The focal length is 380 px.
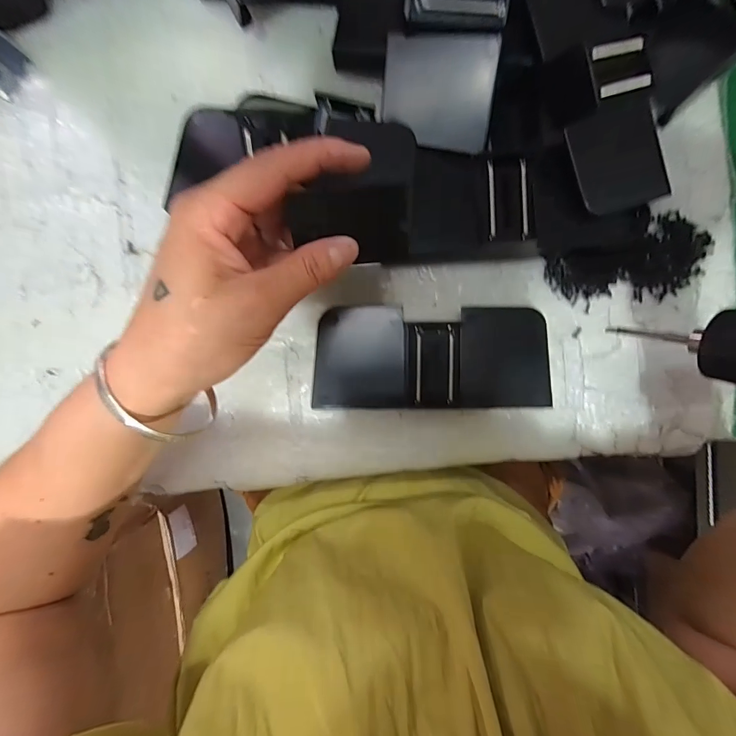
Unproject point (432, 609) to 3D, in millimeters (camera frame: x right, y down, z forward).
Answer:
(33, 122, 192)

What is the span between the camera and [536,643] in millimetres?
170

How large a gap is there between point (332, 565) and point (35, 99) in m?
0.383

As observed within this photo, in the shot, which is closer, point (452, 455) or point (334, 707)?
point (334, 707)

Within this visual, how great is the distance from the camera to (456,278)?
28.1 centimetres

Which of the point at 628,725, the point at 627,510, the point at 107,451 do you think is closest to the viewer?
the point at 628,725

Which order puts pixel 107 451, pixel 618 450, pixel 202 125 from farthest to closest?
pixel 618 450
pixel 202 125
pixel 107 451

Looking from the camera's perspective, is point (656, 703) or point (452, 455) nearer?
point (656, 703)

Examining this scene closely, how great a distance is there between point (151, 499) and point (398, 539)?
776 millimetres

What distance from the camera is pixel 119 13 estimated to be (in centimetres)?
27.0

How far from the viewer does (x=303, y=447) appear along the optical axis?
0.285 metres

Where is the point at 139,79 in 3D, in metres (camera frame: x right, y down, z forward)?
(-0.163, -0.206, 0.271)

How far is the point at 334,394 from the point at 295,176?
0.146 m

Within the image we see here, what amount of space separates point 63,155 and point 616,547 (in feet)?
3.702

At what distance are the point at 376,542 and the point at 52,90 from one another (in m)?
0.390

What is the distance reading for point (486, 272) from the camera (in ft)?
0.925

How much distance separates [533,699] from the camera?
0.155 m

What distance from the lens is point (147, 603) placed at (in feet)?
2.403

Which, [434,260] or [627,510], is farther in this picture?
[627,510]

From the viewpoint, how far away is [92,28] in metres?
0.270

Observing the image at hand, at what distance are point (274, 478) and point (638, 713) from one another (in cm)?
23.2

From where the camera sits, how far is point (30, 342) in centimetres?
27.8

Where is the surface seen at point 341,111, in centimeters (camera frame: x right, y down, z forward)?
(-1.7, -16.5, 24.4)
